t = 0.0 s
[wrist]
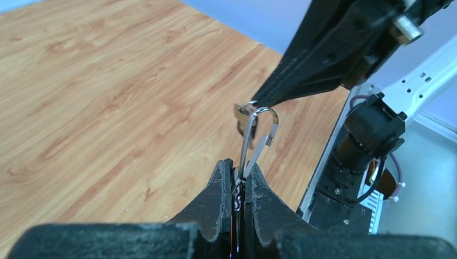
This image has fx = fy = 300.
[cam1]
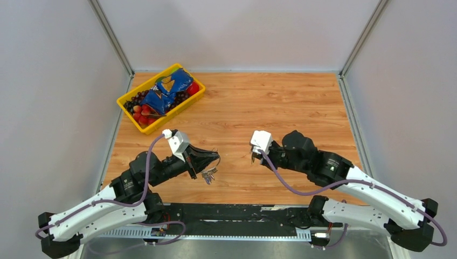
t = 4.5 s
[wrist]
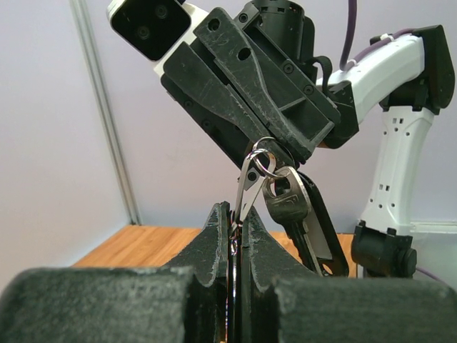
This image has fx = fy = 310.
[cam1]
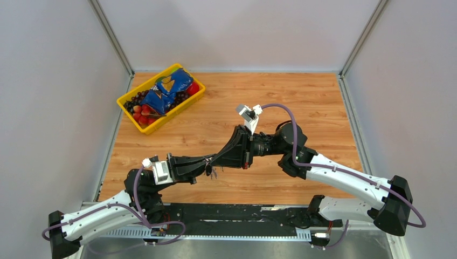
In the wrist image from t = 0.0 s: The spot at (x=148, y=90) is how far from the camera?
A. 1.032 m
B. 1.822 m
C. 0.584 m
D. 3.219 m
C.
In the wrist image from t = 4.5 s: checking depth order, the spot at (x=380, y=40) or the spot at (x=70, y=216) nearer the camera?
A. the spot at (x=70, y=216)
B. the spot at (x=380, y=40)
B.
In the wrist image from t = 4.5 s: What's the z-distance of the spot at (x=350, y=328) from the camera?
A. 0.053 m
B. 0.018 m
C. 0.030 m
C.
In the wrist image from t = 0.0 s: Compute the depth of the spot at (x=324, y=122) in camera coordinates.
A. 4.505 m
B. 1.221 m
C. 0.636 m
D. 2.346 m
C.
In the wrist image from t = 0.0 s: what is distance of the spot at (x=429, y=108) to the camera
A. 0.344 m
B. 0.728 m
B.
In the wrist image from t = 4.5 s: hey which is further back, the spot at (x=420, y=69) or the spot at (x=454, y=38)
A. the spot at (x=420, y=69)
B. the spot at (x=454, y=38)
B.
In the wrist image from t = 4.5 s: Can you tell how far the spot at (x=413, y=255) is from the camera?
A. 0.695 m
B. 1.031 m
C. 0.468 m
C.
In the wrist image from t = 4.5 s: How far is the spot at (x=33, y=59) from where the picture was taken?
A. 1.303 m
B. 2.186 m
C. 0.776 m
C.
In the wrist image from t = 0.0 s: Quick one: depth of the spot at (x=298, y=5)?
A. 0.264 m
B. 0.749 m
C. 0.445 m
B.
